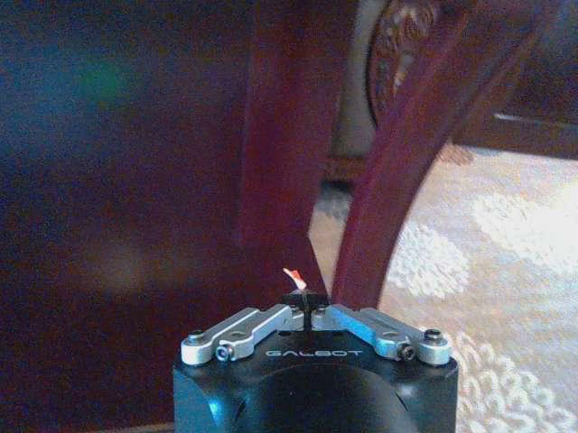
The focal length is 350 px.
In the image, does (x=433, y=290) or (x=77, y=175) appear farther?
(x=433, y=290)

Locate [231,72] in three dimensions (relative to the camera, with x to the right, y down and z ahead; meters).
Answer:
(-0.099, -0.275, 0.657)

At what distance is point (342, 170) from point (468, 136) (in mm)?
942

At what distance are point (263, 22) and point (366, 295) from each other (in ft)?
1.636

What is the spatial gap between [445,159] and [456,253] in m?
0.674

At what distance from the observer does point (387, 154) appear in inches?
14.73

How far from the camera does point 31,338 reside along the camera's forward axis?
0.640 meters

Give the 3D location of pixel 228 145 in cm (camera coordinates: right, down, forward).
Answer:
(-11.8, -15.4, 73.6)

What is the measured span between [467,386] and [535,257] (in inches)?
23.41

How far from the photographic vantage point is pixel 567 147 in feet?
5.740

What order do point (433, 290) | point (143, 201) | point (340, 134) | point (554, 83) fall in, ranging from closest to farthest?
point (143, 201), point (433, 290), point (340, 134), point (554, 83)

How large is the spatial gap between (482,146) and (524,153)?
22.0 cm

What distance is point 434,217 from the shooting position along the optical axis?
119.9 centimetres

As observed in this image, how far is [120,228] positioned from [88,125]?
231mm

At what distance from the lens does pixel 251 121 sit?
71.6cm

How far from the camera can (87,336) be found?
65.4cm

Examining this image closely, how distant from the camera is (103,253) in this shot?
2.531 feet

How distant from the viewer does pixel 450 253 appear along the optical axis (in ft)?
3.496

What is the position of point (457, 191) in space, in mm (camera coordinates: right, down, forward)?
(670, -108, 1363)

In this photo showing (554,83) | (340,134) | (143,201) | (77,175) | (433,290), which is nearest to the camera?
(77,175)

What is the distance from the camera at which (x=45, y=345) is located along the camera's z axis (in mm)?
633

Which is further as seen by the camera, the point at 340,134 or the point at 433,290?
the point at 340,134

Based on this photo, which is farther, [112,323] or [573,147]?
[573,147]
